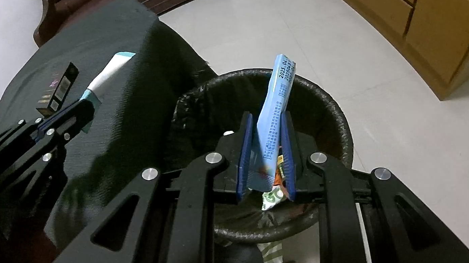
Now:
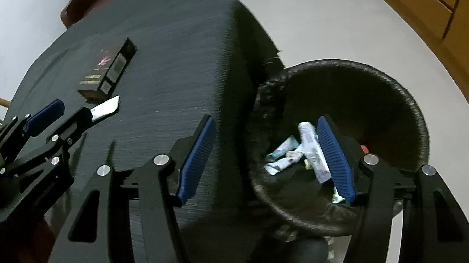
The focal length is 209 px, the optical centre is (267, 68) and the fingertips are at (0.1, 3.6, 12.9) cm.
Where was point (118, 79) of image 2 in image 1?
[64, 98]
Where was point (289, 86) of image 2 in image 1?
[208, 98]
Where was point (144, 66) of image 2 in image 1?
[81, 86]
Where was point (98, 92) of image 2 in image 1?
[48, 109]
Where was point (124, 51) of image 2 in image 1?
[68, 73]
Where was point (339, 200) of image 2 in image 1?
[268, 206]
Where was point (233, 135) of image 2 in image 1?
[157, 145]
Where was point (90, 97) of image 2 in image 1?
[45, 114]
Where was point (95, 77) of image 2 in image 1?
[47, 97]
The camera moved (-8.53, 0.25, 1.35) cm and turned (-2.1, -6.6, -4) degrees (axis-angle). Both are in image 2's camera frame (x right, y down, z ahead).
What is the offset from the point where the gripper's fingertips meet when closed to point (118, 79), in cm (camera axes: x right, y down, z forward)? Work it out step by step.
Match in image 1: (64, 98)
Lens distortion: too large to triangulate
Depth by eye ≈ 20.4 cm
Right of the camera ≈ -17.9 cm
Down from the camera ≈ 1.4 cm
Offset = (right, down, depth) - fingertips = (-17.9, 1.4, 20.4) - (0.1, 3.6, 12.9) = (-18.0, -2.2, 7.5) cm
Between the fingers? no
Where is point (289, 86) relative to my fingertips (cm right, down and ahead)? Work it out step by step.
Match in image 1: (208, 98)
Lens distortion: small
With the camera's turn undone = (208, 98) rotated by (2.1, 6.6, 4) degrees = (232, 86)
Parallax in x = 232 - 289 = -57 px
Pixels from centre = 232 - 267 = -35 px
Depth = (focal length × move right - pixels from centre × move ahead) / parallax = (209 × (-8.53) - (-35) × 1.35) / (-57) = (-1782.77 - (-47.25)) / (-57) = -1735.52 / (-57) = 30.4 cm
Right of the camera = (x - centre x) × depth / focal length = (289 - 267) × 30.4 / 209 = 3.2 cm
Down from the camera = (y - centre y) × depth / focal length = (86 - 68) × 30.4 / 209 = 2.6 cm
Offset = (right, down, depth) - fingertips = (3.2, 2.6, 30.4) - (0.1, 3.6, 12.9) = (3.1, -1.0, 17.5) cm
Between the fingers? no
